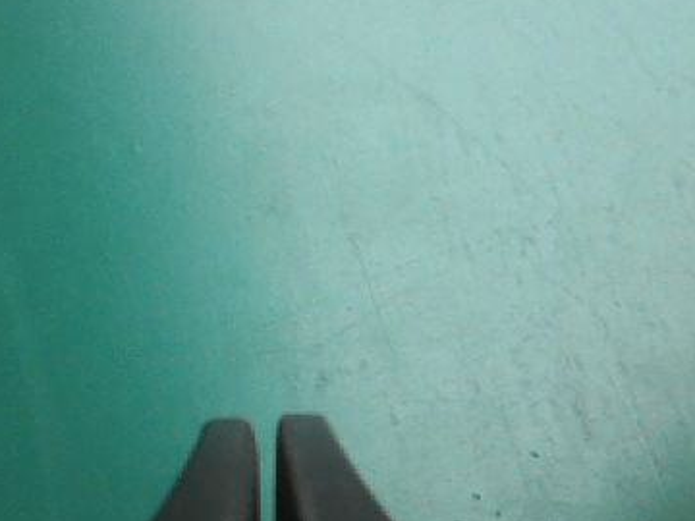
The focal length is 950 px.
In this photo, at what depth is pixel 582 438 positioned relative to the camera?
1.310 feet

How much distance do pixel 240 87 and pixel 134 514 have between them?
191 millimetres

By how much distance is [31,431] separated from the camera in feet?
1.27

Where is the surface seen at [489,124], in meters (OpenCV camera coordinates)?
(0.063, -0.061, 0.430)

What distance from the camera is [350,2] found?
44.3 cm

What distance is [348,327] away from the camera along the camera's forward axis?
15.91 inches

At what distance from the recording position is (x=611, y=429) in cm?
40.1

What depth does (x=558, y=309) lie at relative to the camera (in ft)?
1.35

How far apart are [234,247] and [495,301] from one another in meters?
0.11

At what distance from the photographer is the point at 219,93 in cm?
42.8

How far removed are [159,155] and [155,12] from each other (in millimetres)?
71

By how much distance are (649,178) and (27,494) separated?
0.29m

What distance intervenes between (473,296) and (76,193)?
0.586 ft

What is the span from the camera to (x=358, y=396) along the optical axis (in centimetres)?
39.7

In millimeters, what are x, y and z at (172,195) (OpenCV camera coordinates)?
(-77, -29, 415)

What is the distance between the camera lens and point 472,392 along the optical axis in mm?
400

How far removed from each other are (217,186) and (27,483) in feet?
0.48

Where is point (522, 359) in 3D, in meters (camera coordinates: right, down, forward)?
(0.072, 0.041, 0.405)
